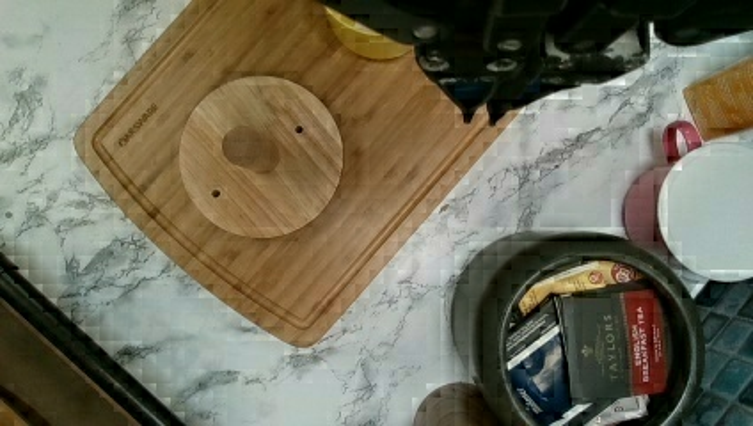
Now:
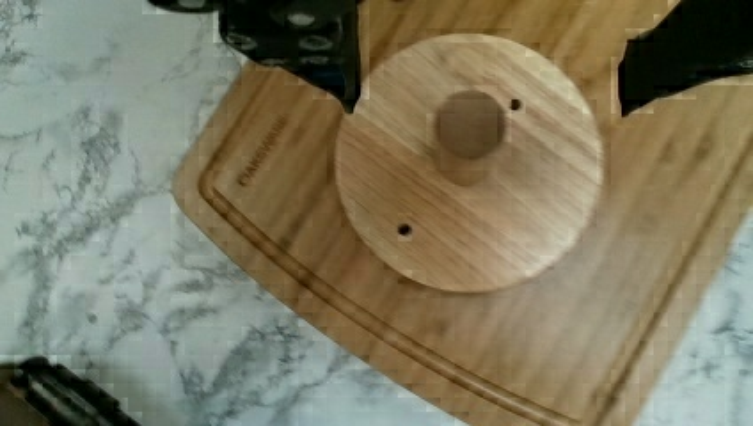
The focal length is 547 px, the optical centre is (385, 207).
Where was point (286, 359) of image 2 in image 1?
[135, 260]
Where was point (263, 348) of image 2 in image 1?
[121, 251]
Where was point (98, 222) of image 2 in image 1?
[20, 151]
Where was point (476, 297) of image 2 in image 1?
[257, 240]
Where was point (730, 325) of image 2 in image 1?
[409, 280]
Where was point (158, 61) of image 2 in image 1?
[77, 45]
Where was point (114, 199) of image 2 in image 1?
[34, 137]
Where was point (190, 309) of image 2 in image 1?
[77, 219]
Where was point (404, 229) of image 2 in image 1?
[215, 193]
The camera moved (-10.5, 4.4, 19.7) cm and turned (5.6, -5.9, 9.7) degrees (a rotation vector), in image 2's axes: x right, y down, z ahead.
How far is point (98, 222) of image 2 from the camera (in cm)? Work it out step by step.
In image 1: (20, 151)
Lens distortion: small
Corrected for the turn = (20, 151) rotated by (-5.6, 5.9, -9.7) degrees = (97, 260)
Shift in y = 260 - 222 = 38 px
Pixels from centre = 260 - 207 = 53 px
Depth = (focal length * move down - pixels from centre * move ahead) / shift = (547 * 4.4 - 53 * 19.7) / 38 = (2406.8 - 1044.1) / 38 = 1362.7 / 38 = 35.9 cm
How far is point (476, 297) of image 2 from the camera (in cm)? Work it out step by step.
In image 1: (257, 240)
Lens distortion: small
Corrected for the turn = (257, 240) rotated by (-5.6, 5.9, -9.7) degrees = (326, 309)
Shift in x = 326 - 476 = -150 px
Pixels from centre = 326 - 385 = -59 px
Depth = (focal length * move right - pixels from centre * move ahead) / shift = (547 * (-10.5) - (-59) * 19.7) / (-150) = (-5743.5 - (-1162.3)) / (-150) = -4581.2 / (-150) = 30.5 cm
